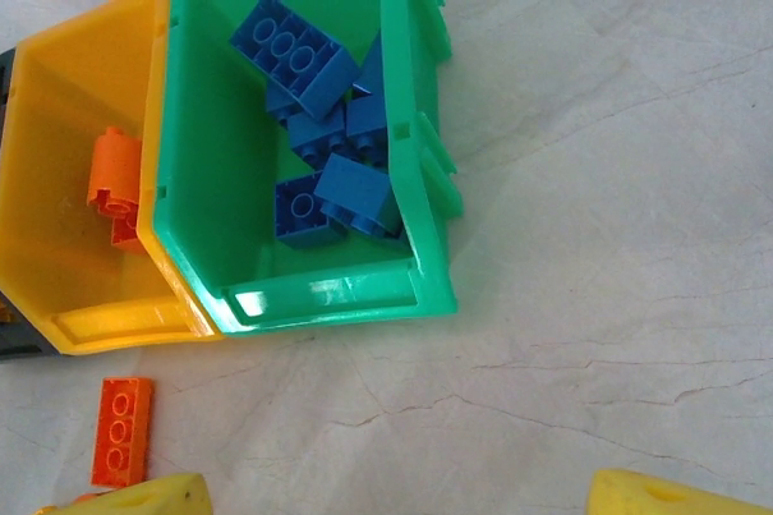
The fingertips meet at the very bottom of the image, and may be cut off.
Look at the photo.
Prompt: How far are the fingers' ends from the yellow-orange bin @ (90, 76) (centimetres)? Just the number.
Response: 33.1

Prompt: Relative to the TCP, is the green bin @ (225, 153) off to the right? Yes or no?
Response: No.

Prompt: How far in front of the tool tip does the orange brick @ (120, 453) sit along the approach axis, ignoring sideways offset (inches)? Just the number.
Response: 6.1

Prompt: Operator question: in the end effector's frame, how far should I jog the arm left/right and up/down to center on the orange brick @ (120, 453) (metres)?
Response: left by 0.159 and down by 0.132

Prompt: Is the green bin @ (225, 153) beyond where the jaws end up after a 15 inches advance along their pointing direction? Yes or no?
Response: No.

